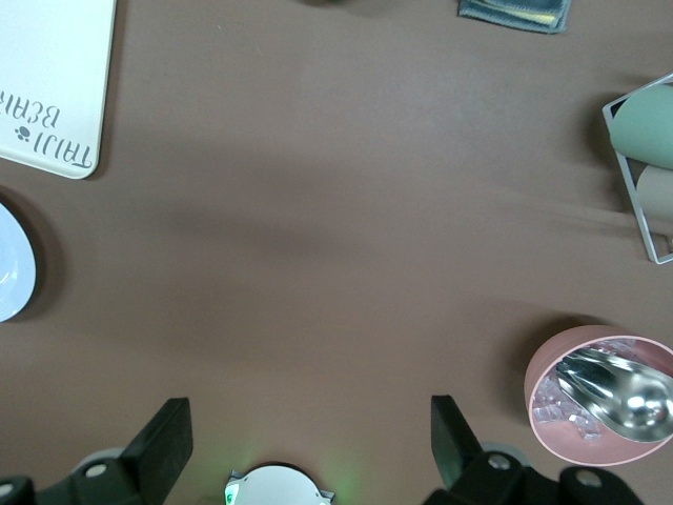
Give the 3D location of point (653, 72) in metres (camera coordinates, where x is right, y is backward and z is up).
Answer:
(0.371, -0.477, 0.215)

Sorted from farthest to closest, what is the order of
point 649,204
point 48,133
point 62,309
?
point 62,309 → point 48,133 → point 649,204

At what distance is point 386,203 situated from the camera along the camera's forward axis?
21.37 inches

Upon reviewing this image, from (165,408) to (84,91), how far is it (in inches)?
21.18

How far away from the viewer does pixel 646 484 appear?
0.640m

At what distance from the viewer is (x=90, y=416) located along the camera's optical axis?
2.219 ft

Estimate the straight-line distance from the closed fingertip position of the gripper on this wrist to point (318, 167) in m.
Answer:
0.410

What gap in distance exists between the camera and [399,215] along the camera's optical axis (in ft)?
1.793

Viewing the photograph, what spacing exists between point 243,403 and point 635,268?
606mm

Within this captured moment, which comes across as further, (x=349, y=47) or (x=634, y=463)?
(x=634, y=463)

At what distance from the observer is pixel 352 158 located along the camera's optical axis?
528mm

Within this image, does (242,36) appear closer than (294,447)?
Yes

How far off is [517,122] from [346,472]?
0.595 metres

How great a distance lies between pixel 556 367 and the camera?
0.565 meters

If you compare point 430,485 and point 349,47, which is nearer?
point 349,47

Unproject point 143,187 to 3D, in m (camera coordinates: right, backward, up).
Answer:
(-0.269, -0.557, 0.091)

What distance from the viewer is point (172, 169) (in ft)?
1.795

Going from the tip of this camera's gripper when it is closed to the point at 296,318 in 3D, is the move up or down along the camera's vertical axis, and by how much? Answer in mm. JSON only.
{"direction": "down", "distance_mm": 35}

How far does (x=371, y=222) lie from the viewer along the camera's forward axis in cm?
55.2

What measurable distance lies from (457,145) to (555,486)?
469 millimetres

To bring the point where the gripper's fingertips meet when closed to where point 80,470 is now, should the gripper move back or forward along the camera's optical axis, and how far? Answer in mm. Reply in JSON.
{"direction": "back", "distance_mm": 61}

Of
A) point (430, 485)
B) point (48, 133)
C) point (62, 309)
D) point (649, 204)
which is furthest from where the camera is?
point (430, 485)

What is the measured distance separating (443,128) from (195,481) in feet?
2.290

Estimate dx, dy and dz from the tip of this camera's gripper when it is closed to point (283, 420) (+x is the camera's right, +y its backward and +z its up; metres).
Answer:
(-0.079, -0.490, -0.208)

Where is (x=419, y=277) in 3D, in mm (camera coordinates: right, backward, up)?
(112, -570, -32)

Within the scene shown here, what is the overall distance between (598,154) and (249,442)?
0.666m

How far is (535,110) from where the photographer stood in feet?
1.631
